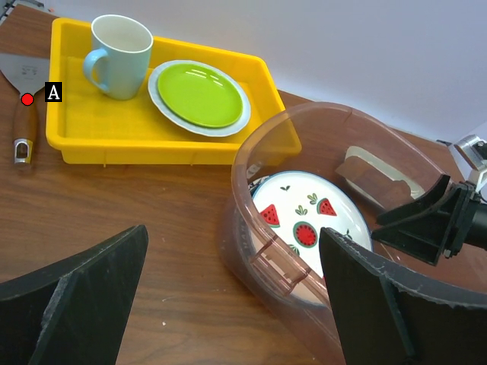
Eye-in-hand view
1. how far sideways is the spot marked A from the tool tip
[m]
0.297 to the left
